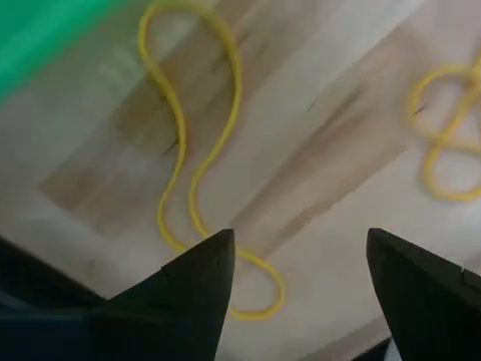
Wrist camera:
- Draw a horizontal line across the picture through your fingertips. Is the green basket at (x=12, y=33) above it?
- Yes.
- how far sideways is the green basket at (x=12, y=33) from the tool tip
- From here, 3.7in left.
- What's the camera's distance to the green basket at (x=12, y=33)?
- Close to 4.0in.
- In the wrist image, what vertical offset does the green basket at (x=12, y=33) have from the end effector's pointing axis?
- A correction of 2.6in up.
